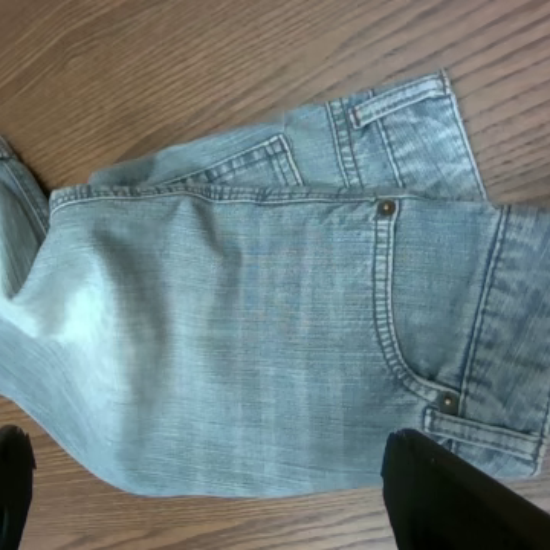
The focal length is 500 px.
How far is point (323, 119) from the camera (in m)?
0.286
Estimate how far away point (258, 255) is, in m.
0.309
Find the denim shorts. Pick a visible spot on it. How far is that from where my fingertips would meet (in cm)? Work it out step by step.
Where the fingertips would meet: at (205, 455), depth ≈ 9.5 cm
Denim shorts: at (274, 298), depth ≈ 30.6 cm
Ahead = object depth − fingertip depth = 30.6 − 9.5 = 21.1 cm
Right of the fingertips ≈ 4.2 cm
Down from the fingertips ≈ -1.9 cm
Straight-line distance = √(ahead² + right² + down²) = √(21.1² + 4.2² + (-1.9)²) = 21.6 cm
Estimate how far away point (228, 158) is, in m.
0.320
